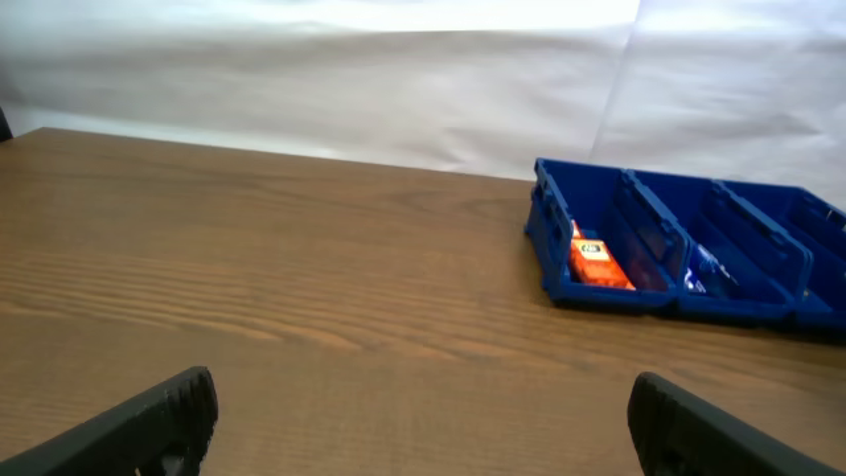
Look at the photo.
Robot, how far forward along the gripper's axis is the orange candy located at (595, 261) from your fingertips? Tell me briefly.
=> About 27.8cm, forward only.
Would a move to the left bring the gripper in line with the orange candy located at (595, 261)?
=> No
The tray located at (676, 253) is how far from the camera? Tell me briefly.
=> Around 35.2cm.
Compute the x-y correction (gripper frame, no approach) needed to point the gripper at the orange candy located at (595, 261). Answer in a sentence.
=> You'd move 14.7cm to the right and 11.7cm down.
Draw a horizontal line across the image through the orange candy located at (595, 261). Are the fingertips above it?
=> No.
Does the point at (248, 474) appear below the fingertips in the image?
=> Yes.
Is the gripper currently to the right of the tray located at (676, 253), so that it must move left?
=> No
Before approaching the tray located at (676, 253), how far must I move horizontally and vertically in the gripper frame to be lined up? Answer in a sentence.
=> Move 20.1cm to the right and 9.4cm down.
